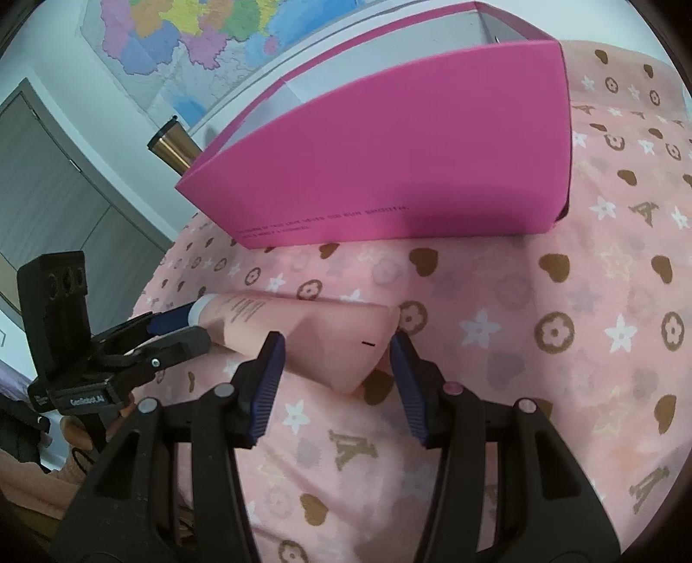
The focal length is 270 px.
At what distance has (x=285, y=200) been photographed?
0.18 metres

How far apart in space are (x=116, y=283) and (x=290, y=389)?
144.3 centimetres

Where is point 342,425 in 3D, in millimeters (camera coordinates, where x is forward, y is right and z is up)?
(119, 4, -78)

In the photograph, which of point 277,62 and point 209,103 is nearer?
point 277,62

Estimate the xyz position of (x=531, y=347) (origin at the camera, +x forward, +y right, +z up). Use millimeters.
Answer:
(93, 88, -34)

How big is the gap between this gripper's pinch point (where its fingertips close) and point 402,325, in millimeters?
36

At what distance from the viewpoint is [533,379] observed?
0.08 meters

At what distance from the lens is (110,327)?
100.9cm

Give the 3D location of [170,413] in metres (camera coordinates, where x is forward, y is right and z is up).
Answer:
(0.066, -0.054, -0.046)

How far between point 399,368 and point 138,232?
1520mm

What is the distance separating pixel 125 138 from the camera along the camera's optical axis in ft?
2.22

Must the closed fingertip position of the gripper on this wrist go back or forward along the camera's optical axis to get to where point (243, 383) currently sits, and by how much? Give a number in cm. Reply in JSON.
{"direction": "back", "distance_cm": 4.9}

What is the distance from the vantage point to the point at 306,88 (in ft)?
1.03

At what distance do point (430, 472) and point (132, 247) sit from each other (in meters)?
1.54

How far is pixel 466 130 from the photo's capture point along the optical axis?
3.48 inches

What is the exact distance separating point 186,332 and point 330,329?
9.1 cm

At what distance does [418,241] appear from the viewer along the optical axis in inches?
6.41

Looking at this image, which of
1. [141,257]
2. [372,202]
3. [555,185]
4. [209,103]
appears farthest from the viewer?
[141,257]

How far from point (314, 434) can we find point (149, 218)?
4.900 feet

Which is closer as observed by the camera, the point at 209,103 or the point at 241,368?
the point at 241,368

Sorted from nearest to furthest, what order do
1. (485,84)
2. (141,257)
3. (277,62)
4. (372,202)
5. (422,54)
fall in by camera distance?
1. (485,84)
2. (372,202)
3. (422,54)
4. (277,62)
5. (141,257)

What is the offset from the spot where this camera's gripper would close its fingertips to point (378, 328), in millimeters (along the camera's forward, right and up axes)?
(0, 20, 8)

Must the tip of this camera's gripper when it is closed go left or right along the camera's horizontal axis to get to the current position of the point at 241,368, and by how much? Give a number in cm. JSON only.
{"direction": "left", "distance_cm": 3.5}

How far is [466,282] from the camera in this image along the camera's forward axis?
0.427ft

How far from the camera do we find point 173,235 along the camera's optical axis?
1.29 meters
